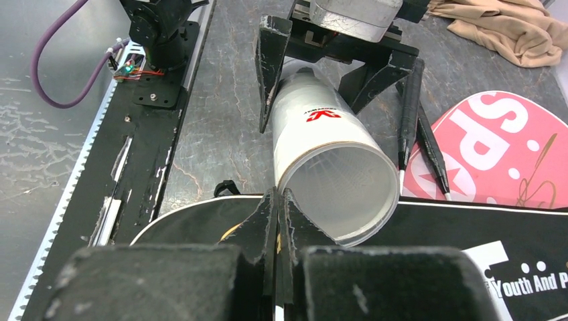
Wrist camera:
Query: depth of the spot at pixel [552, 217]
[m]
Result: 0.393 m
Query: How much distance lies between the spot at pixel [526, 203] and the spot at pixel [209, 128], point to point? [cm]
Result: 50.4 cm
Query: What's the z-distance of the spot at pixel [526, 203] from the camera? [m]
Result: 0.439 m
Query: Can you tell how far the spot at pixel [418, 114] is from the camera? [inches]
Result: 17.6 in
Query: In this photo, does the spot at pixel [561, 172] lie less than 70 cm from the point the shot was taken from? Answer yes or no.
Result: yes
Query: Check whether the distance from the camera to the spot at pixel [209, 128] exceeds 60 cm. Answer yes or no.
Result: no
